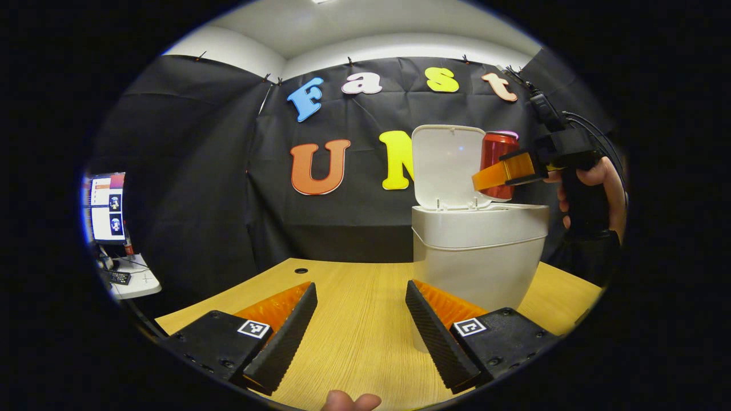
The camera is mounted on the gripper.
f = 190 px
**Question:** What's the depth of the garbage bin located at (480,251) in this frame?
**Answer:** 15.7 centimetres

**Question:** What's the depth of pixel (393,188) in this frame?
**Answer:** 73.2 centimetres

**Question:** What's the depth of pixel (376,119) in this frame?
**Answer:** 74.1 centimetres

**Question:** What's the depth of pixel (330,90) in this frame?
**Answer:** 77.5 centimetres

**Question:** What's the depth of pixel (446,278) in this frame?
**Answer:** 16.8 centimetres

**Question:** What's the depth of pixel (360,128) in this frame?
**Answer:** 75.3 centimetres

